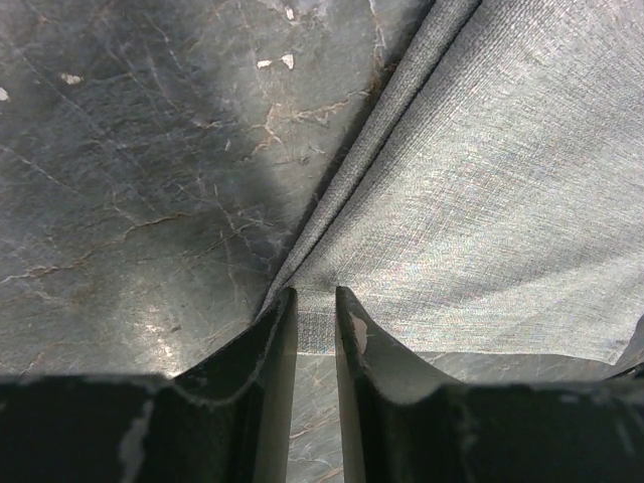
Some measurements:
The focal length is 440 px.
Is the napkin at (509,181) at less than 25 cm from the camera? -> Yes
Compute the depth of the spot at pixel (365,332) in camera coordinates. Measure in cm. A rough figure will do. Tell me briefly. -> The spot at pixel (365,332) appears at a camera distance of 10 cm.
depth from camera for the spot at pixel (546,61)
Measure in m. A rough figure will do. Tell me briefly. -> The spot at pixel (546,61) lies at roughly 0.13 m from the camera.
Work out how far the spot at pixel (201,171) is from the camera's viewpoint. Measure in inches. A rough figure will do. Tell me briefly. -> In camera coordinates, the spot at pixel (201,171) has a depth of 4 in.
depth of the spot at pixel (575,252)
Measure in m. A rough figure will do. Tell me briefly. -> From where the picture was taken, the spot at pixel (575,252) is about 0.20 m away.
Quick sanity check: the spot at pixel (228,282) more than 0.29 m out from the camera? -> No
